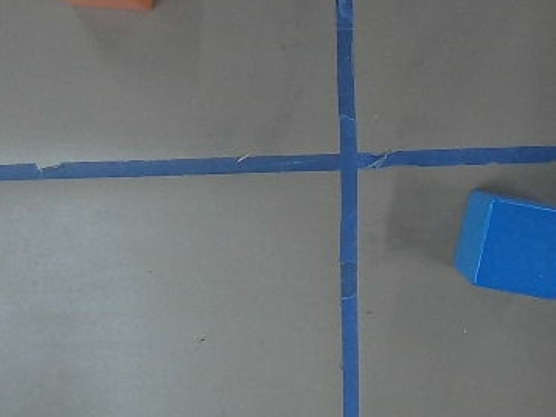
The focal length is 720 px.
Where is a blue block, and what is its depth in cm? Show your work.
Pixel: (514, 246)
Edges: (506, 290), (525, 202)
Size in the image = √((525 - 506)² + (290 - 202)²) = 90 px
Real size ≈ 4.9 cm
Distance from the camera = focal length · real size / size in the image = 720 · 4.9 / 90 = 39.2 cm
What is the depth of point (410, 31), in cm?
42.1
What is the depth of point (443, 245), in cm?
44.3
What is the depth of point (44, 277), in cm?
45.4
